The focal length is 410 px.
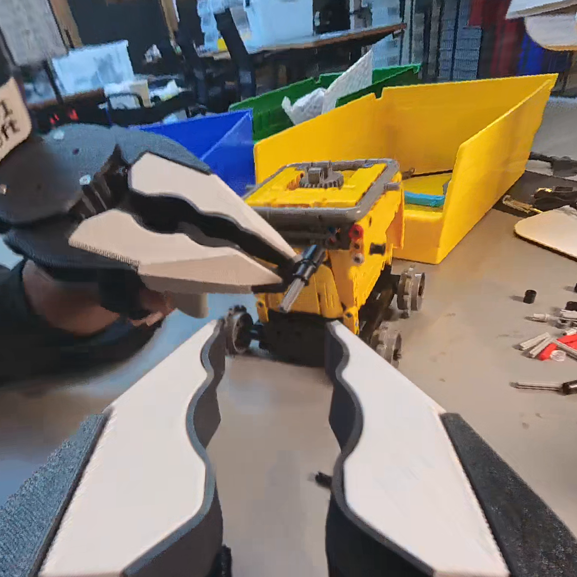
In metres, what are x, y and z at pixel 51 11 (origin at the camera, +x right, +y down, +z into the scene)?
(-1.015, -1.137, 2.011)

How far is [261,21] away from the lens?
4.08m

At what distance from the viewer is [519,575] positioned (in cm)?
5.5

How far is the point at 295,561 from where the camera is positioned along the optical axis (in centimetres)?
17.1

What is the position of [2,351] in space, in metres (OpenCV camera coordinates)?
(-0.212, 0.049, 0.298)

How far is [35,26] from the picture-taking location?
2.02 m

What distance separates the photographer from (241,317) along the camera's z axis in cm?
30.5

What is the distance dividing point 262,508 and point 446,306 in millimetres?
218

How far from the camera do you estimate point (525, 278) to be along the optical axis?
13.93 inches

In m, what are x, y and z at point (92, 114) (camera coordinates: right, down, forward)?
(-1.195, -1.007, 2.746)

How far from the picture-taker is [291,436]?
9.34 inches

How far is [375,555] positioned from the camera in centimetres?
6.1

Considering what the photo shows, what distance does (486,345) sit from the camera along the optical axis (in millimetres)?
285
